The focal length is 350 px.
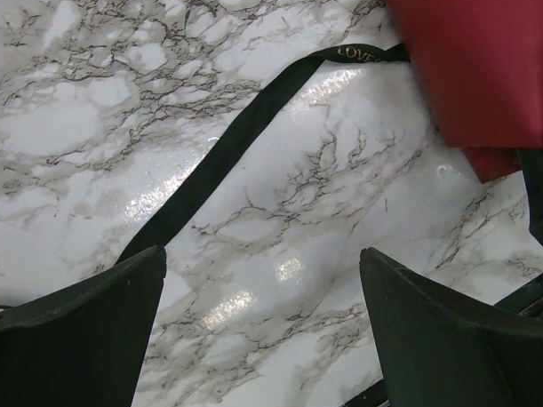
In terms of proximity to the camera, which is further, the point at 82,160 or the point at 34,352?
the point at 82,160

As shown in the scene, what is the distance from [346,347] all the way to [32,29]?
0.38 metres

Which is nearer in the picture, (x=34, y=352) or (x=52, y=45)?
(x=34, y=352)

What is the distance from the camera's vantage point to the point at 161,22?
0.29 metres

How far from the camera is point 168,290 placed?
0.992 feet

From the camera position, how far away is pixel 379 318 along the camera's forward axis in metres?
0.12

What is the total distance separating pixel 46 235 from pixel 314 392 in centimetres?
27.6

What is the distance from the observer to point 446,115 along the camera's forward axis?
11.36 inches

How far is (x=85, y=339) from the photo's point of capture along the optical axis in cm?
8.8

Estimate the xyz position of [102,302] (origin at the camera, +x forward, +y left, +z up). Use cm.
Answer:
(9.7, 4.7, -2.8)

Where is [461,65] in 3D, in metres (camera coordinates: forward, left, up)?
(0.252, -0.139, 0.101)

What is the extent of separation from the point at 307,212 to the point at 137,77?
0.599 ft

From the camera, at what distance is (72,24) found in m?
0.28

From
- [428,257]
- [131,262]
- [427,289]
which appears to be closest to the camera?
[427,289]

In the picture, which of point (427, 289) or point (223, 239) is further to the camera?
point (223, 239)

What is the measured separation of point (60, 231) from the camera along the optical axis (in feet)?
0.95

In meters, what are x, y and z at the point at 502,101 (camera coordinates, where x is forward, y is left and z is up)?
(0.234, -0.158, 0.069)

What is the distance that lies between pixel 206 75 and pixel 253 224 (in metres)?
0.13

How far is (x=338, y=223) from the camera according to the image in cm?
31.5

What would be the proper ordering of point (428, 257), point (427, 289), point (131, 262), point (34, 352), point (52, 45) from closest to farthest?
1. point (34, 352)
2. point (427, 289)
3. point (131, 262)
4. point (52, 45)
5. point (428, 257)

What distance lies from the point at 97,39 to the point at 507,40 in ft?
0.99

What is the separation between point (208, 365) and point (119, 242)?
0.14 m

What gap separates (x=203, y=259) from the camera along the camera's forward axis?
0.997ft
